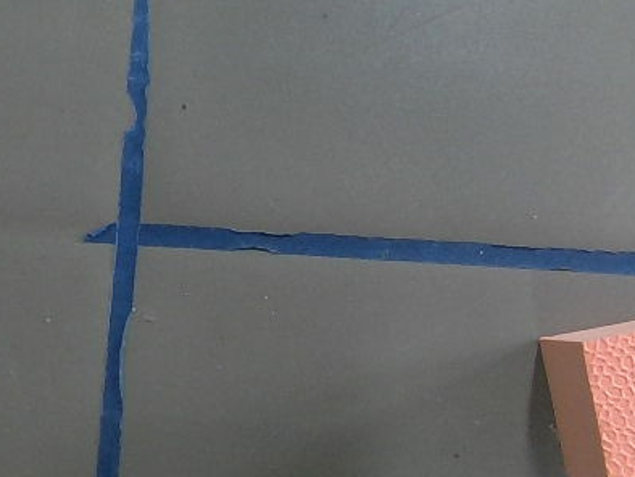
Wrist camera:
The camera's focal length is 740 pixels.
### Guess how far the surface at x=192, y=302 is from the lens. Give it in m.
0.328 meters

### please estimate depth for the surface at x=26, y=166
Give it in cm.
33.9 centimeters

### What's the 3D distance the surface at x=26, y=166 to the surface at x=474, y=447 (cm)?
23.2 centimeters

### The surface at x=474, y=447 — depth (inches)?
12.3 inches

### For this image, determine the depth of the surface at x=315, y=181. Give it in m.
0.330 meters

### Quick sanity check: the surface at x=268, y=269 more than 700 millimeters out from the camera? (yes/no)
no

